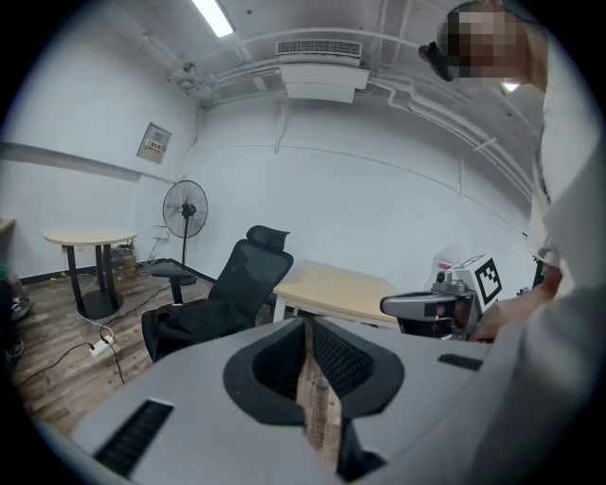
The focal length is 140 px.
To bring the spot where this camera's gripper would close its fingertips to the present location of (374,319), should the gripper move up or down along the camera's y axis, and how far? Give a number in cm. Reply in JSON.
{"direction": "down", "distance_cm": 34.4}

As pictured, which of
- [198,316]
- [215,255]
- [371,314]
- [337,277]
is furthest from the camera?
[215,255]

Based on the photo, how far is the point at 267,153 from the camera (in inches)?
67.30

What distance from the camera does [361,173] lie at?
60.79 inches

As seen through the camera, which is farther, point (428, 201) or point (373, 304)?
point (428, 201)

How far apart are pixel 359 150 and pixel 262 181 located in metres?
1.296

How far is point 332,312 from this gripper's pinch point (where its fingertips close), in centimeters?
66.1

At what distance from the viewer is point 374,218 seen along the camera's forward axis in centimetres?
156.1

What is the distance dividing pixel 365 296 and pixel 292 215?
1225 millimetres

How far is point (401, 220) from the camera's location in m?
1.506

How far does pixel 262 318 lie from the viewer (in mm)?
1534

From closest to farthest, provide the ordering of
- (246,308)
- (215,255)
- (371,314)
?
(371,314), (246,308), (215,255)

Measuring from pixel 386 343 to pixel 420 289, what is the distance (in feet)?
6.999

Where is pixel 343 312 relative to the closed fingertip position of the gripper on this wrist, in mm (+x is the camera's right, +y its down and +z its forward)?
(188, 292, 560)

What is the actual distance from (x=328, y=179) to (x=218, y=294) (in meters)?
1.608

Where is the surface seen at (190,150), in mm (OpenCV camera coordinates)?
(-2067, -1714, 1901)

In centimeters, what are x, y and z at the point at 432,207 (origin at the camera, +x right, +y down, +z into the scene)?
(161.7, -45.9, 142.0)

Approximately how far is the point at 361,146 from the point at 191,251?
9.753 ft

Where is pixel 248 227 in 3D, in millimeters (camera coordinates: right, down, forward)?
(-747, -218, 1826)

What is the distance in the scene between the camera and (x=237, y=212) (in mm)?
1838

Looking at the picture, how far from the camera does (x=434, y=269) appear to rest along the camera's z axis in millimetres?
1431

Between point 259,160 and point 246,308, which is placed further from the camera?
point 259,160

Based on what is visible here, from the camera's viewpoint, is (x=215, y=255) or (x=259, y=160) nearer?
(x=259, y=160)

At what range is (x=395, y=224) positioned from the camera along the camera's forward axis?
1523mm

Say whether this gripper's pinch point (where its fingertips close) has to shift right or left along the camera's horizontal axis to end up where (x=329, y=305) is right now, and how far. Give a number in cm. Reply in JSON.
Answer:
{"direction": "right", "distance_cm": 12.0}

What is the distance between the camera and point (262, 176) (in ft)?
5.716

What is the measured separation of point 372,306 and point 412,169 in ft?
5.810
